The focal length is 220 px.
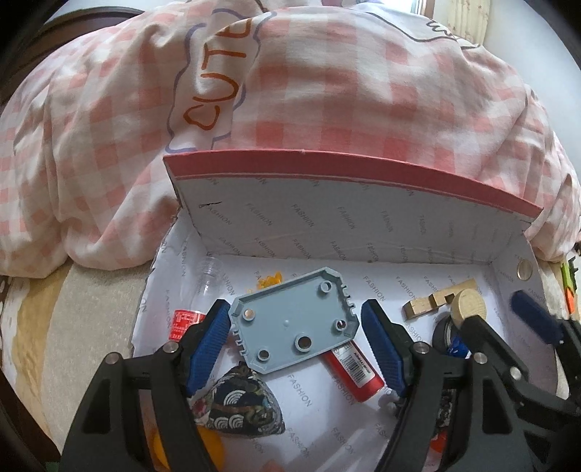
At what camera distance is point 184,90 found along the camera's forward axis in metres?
0.103

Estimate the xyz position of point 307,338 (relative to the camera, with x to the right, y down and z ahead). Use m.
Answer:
(0.007, 0.051, 0.111)

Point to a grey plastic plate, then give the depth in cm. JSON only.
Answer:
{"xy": [294, 323], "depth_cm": 11.3}

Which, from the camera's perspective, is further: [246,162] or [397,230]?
[397,230]

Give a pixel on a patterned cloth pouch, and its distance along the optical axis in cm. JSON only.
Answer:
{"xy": [241, 403], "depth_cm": 7.3}

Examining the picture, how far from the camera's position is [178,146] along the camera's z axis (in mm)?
122

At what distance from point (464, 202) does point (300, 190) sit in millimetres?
100

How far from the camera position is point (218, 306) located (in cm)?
10.3

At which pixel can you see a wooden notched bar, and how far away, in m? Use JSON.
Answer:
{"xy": [439, 297], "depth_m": 0.132}

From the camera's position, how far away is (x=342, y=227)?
5.18 inches

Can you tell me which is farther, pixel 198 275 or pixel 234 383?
pixel 198 275

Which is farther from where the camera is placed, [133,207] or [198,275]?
[198,275]

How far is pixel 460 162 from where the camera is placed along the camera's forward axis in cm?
10.7

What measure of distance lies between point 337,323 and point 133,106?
0.600ft

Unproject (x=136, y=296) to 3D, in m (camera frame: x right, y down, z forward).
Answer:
(-0.123, 0.041, 0.137)

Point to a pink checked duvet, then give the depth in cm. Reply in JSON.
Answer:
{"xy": [326, 90], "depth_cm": 9.3}

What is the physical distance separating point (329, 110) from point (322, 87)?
0.52 inches

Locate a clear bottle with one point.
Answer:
(203, 291)

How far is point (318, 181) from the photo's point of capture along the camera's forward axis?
0.340 ft

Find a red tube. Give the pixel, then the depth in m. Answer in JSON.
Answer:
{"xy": [354, 370], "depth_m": 0.106}

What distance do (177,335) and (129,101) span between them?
14.4 cm

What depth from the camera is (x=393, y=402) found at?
0.101m

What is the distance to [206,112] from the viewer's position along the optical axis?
0.124 m
